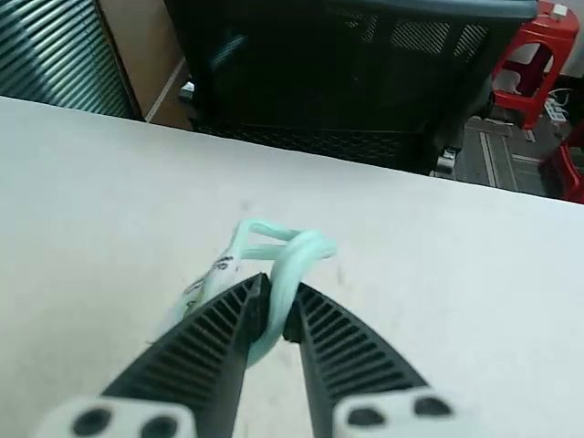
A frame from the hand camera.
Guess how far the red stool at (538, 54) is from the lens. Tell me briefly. The camera is separated from the red stool at (538, 54) by 166.3 cm.
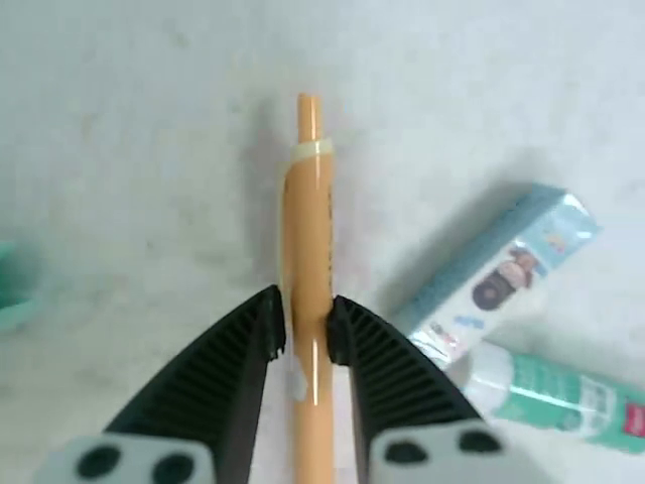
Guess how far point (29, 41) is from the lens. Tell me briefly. The camera is separated from point (29, 41) by 12.6 cm.
